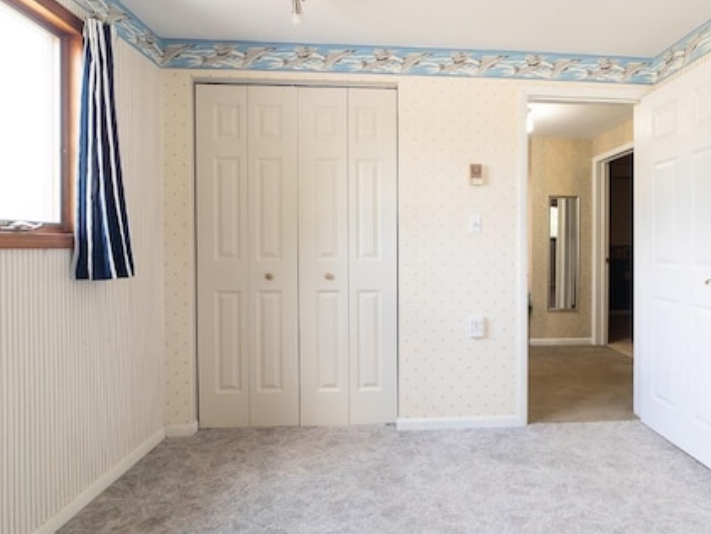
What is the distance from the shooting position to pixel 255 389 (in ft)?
9.07

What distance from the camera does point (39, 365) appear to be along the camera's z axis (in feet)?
6.02

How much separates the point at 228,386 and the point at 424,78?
2.28 m

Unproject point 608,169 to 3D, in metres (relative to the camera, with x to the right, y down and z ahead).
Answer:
(2.92, -1.12, 4.29)

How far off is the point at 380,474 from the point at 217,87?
2410mm

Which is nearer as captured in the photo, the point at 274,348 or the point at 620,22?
the point at 620,22

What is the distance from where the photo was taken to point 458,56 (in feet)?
8.05

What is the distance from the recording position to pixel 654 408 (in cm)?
234

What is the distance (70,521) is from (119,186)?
143cm

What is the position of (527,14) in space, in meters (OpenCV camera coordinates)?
(0.92, -1.34, 1.99)

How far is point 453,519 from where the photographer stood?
1.76 meters

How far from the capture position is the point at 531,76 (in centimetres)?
244

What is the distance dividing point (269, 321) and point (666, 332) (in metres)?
2.40

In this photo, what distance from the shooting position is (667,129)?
2124 millimetres

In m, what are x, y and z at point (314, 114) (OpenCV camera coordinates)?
(-0.23, -0.96, 2.59)

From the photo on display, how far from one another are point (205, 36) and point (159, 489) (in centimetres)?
244

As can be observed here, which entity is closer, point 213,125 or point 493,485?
point 493,485

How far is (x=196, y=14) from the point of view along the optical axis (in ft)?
7.47

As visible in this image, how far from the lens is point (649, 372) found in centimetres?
239

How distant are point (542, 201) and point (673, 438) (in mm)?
2981

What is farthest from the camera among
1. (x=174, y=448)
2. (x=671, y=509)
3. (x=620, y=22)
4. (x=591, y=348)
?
(x=591, y=348)

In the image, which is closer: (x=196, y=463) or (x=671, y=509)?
(x=671, y=509)

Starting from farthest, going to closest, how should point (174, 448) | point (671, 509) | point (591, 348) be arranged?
point (591, 348), point (174, 448), point (671, 509)
